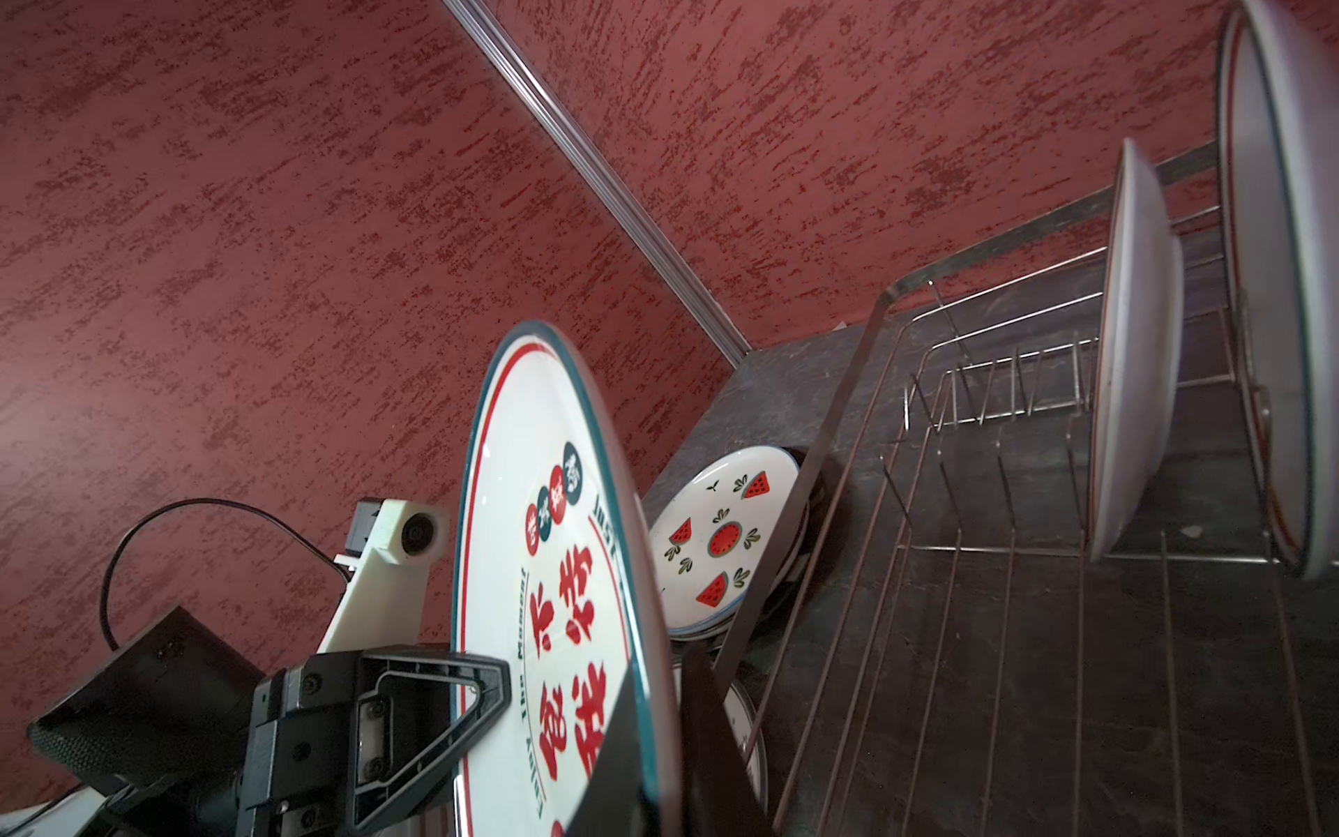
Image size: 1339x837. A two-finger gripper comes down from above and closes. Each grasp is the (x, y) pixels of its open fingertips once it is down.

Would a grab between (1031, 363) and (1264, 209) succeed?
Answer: Yes

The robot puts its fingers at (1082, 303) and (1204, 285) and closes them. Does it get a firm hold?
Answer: Yes

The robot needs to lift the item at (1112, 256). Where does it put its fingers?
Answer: [[1077, 306], [1202, 299]]

